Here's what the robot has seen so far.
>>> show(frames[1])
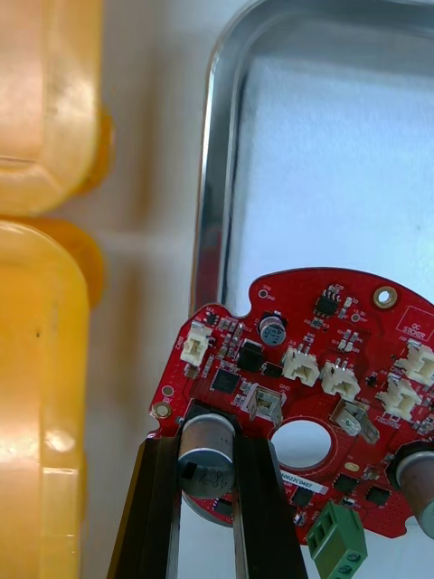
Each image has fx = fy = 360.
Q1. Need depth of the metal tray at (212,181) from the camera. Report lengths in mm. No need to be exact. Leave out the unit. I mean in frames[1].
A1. 163

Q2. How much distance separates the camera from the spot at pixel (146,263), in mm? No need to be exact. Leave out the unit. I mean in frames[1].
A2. 187

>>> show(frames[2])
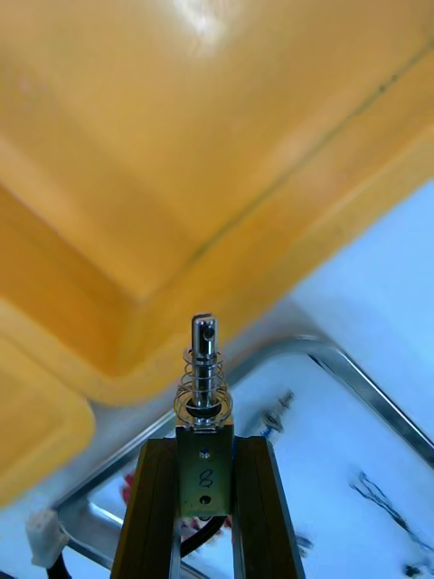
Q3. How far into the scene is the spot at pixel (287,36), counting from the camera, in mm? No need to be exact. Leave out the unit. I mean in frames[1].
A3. 144

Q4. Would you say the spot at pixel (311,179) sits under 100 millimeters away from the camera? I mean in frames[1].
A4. No.

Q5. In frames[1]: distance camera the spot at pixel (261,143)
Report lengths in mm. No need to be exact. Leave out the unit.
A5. 175

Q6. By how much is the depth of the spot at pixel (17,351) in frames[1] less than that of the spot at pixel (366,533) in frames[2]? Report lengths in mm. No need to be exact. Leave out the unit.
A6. 114

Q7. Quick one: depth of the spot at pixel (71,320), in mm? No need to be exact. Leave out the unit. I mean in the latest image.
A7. 163

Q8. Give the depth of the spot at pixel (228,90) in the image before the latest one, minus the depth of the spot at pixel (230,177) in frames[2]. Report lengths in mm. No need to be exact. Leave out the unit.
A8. -31

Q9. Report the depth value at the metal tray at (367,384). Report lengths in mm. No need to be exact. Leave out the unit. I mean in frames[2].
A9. 207

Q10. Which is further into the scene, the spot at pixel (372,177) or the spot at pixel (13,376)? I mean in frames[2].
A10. spot at pixel (13,376)

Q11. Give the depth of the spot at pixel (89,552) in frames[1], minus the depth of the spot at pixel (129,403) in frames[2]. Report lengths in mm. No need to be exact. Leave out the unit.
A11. 64

